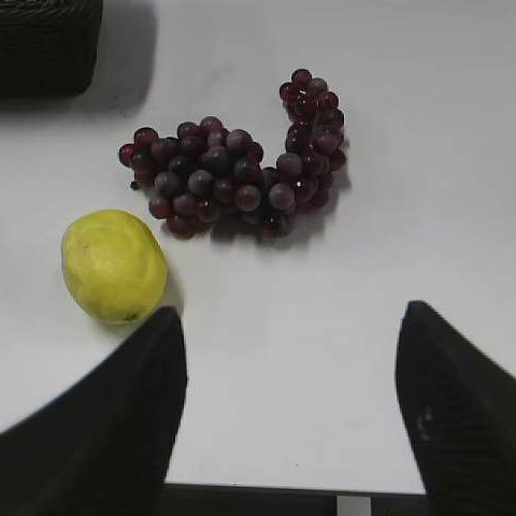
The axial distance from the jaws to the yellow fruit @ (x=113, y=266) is 185 mm.
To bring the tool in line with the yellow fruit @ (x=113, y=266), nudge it left.
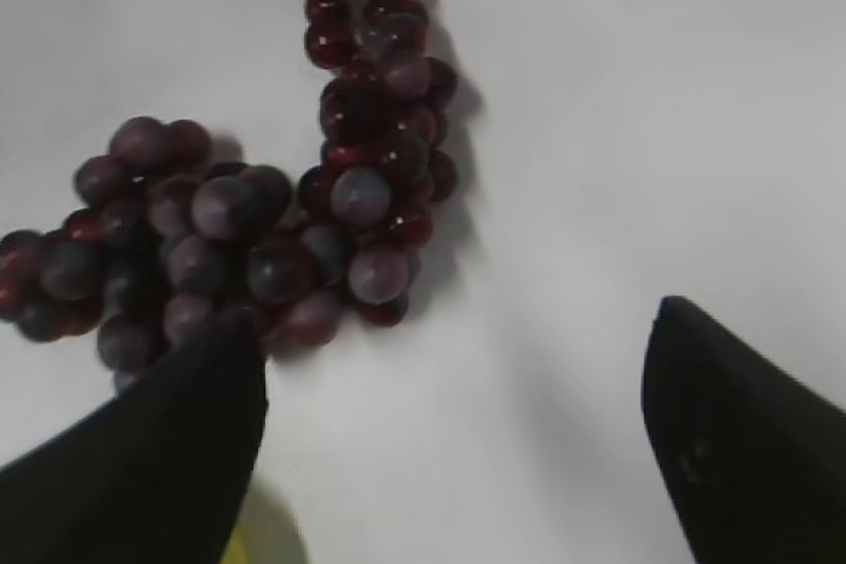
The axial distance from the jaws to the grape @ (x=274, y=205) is 97 mm.
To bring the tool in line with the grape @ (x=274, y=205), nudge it left.
